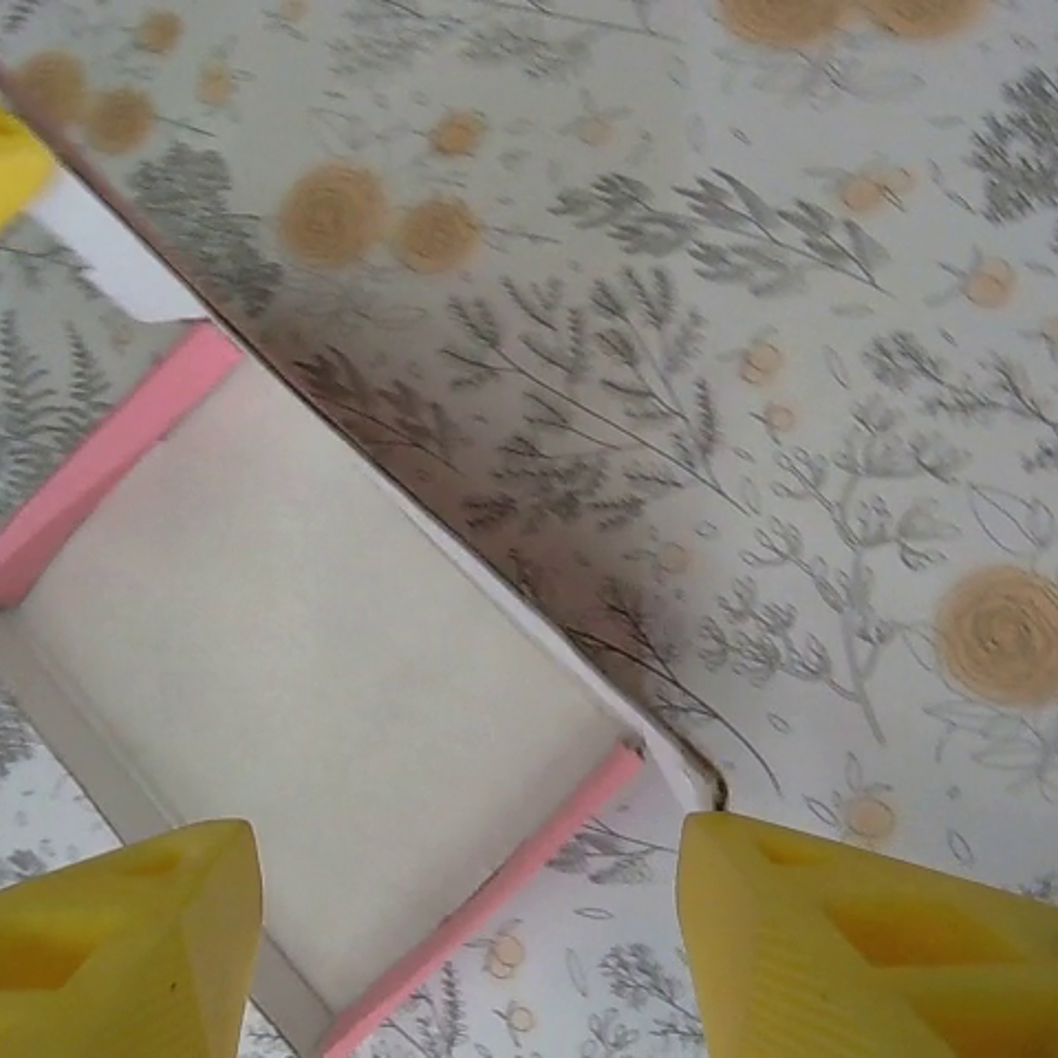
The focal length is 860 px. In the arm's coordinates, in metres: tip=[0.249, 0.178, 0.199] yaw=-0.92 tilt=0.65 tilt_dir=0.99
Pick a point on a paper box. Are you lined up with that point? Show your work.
Paper box: at (258, 640)
Spot straight below the gripper: (607, 739)
Offset right in the image ~ -0.118 m
Offset up in the image ~ 0.033 m
Image right, in the arm's axes = (cos(yaw), sin(yaw)) = (cos(-0.92), sin(-0.92)) = (0.606, -0.796)
Image up, in the arm's axes = (-sin(yaw), cos(yaw)) = (0.796, 0.606)
Move = offset right * image right + offset up * image up = -0.118 * (0.606, -0.796) + 0.033 * (0.796, 0.606) = (-0.045, 0.114) m
Target = tip + move = (0.249, 0.178) + (-0.045, 0.114) = (0.204, 0.292) m
Distance to move = sqrt((-0.045)**2 + 0.114**2) = 0.123 m
Lined up (within 0.02 m)? 0.123 >= 0.02, so no
